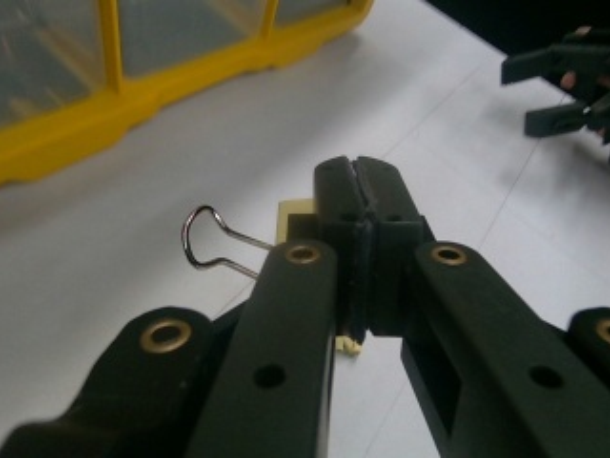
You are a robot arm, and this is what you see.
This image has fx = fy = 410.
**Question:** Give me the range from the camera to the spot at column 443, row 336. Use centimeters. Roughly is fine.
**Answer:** 7 centimeters

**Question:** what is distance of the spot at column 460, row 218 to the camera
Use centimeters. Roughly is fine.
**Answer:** 29 centimeters

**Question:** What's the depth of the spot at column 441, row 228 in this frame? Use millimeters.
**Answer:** 274 millimeters

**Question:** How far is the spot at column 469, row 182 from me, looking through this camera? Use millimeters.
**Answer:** 314 millimeters

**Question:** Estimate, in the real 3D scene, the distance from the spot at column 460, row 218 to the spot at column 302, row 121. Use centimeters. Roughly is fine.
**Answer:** 13 centimeters

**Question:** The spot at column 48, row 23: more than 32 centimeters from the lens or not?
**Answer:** No

